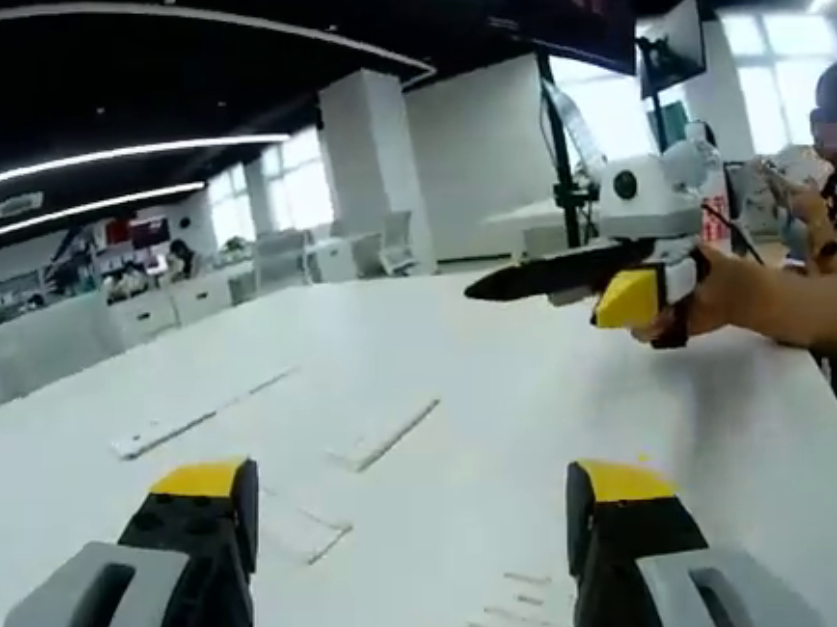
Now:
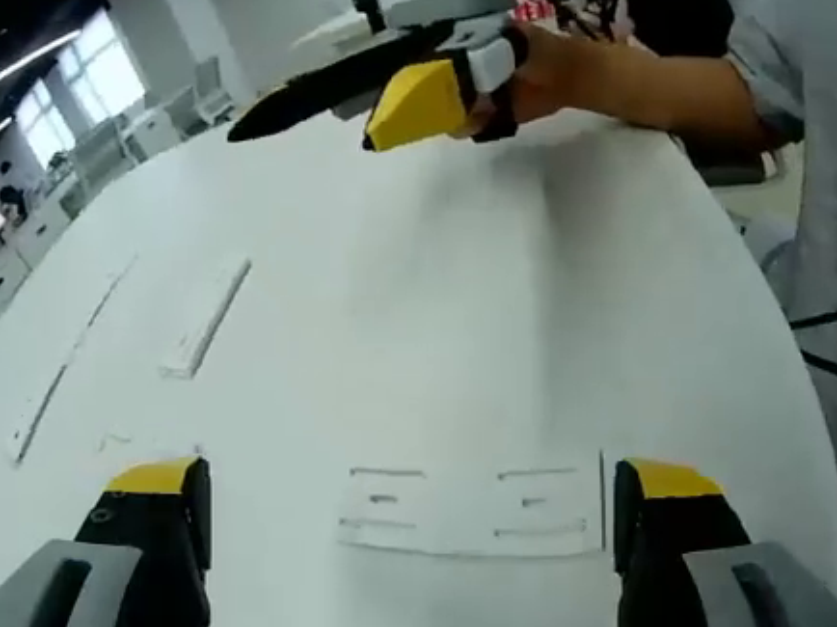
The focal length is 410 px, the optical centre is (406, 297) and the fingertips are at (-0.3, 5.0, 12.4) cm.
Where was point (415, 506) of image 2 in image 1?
[556, 611]
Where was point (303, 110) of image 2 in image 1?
[523, 289]
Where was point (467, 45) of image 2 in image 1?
[665, 261]
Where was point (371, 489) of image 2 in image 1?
[519, 591]
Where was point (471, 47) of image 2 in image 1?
[668, 263]
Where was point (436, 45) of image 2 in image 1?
[643, 258]
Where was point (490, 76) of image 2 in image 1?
[678, 288]
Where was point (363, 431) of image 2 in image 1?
[522, 548]
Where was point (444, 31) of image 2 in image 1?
[648, 247]
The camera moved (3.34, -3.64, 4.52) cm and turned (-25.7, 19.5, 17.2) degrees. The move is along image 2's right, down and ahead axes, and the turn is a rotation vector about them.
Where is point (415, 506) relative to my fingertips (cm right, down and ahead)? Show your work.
In image 1: (556, 611)
Lens distortion: too large to triangulate
Estimated depth ≈ 15.3 cm
Right of the camera ≈ 0.4 cm
Down from the camera ≈ 8.6 cm
Offset = (right, down, depth) - fingertips = (0.4, 8.6, 15.3) - (-0.3, 5.0, 12.4) = (0.7, 3.6, 2.9) cm
Would closing now pinch that exact spot? no
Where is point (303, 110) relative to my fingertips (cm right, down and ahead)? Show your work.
In image 1: (523, 289)
Lens distortion: too large to triangulate
Estimated depth ≈ 22.2 cm
Right of the camera ≈ -6.2 cm
Down from the camera ≈ -11.2 cm
Offset = (right, down, depth) - fingertips = (-6.2, -11.2, 22.2) - (-0.3, 5.0, 12.4) = (-5.9, -16.2, 9.8) cm
Would closing now pinch that exact spot? no
